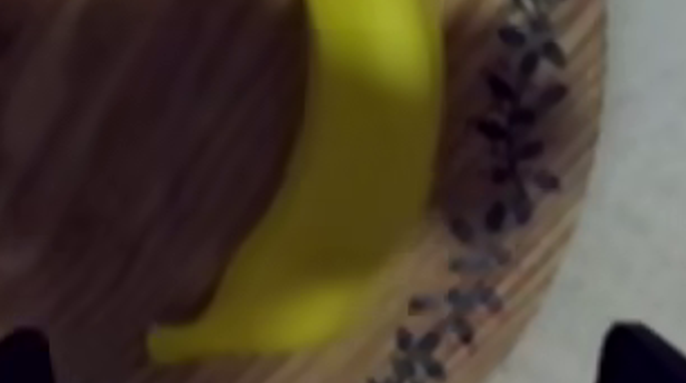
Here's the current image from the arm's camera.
The range from the camera to the surface at (220,39) is 8.3 in.
From the lens, the surface at (281,83) is about 8.5 in away.
The z-distance from the camera to the surface at (223,346) is 8.6 in.
distance from the surface at (281,83) to the surface at (216,41) is roughly 0.8 in
The distance between the lens and the surface at (449,101) is 8.5 in.
